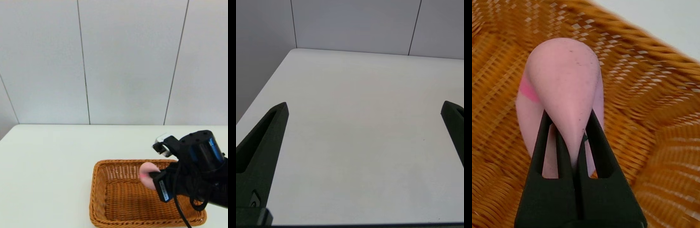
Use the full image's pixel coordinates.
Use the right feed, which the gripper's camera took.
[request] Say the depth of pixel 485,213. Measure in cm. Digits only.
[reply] 16.3
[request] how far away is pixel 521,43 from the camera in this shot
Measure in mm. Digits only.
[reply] 249
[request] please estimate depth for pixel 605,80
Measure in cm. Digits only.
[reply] 23.7
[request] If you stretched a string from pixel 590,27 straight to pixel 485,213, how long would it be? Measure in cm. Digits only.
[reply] 16.4
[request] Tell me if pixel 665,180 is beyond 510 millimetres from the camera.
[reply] no
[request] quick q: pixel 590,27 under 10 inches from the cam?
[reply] yes
